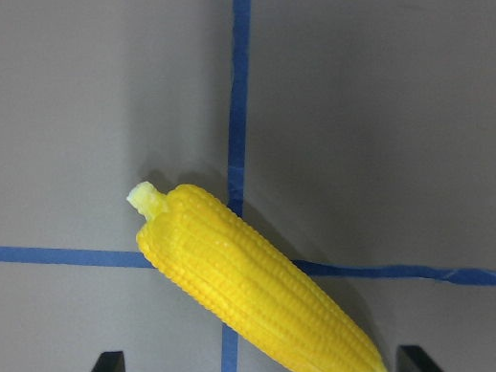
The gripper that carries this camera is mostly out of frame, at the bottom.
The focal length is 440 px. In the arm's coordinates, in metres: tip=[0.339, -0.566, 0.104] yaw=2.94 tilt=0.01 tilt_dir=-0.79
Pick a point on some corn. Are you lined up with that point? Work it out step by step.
Corn: pixel (197, 243)
Going straight down, the gripper lands at: (249, 297)
Gap right in the picture ~ -0.025 m
Gap up in the picture ~ 0.030 m
Picture right, in the arm's axes = (cos(yaw), sin(yaw)) = (cos(2.94), sin(2.94)) = (-0.980, 0.200)
Picture up, in the arm's axes = (-sin(yaw), cos(yaw)) = (-0.200, -0.980)
Move = gap right * picture right + gap up * picture up = -0.025 * (-0.980, 0.200) + 0.030 * (-0.200, -0.980) = (0.019, -0.034) m
New position = tip + move = (0.339, -0.566) + (0.019, -0.034) = (0.358, -0.600) m
Distance to move = sqrt(0.019**2 + (-0.034)**2) = 0.039 m
Lined up (within 0.02 m)? 0.039 >= 0.02, so no
